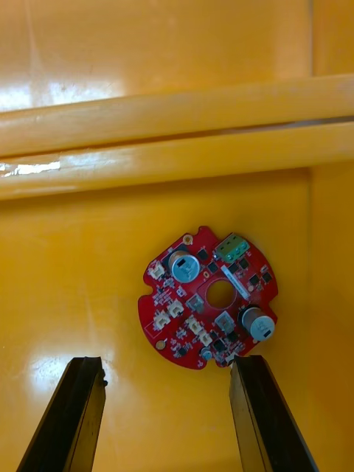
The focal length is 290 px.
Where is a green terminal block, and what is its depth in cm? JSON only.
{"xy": [232, 246], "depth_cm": 17.1}
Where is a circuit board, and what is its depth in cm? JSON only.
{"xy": [180, 315], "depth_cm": 18.1}
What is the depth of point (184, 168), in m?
0.111
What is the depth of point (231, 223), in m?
0.183
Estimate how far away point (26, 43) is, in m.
0.155
